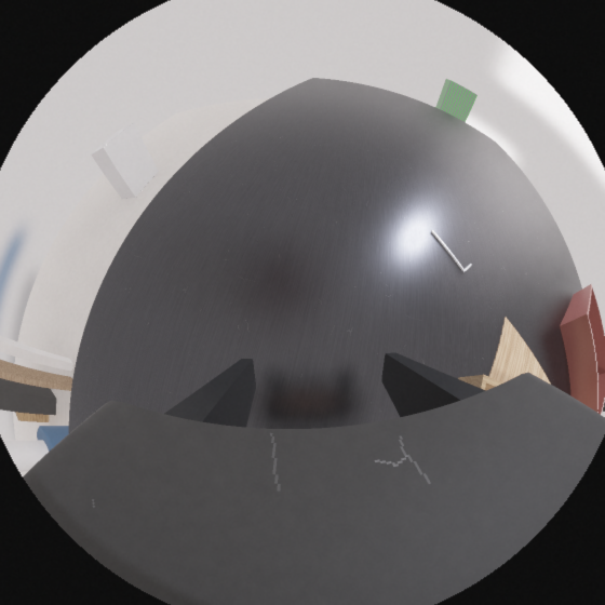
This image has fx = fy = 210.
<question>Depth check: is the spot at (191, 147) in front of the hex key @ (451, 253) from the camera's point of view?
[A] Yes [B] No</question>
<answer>[B] No</answer>
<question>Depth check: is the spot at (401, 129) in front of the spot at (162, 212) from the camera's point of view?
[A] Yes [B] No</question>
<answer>[B] No</answer>
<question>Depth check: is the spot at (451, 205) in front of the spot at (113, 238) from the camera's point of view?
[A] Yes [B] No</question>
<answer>[A] Yes</answer>
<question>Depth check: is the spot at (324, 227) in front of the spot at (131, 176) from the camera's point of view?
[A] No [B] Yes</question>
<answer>[B] Yes</answer>
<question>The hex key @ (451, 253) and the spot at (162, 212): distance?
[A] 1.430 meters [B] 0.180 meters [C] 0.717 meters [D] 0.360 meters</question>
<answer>[D] 0.360 meters</answer>
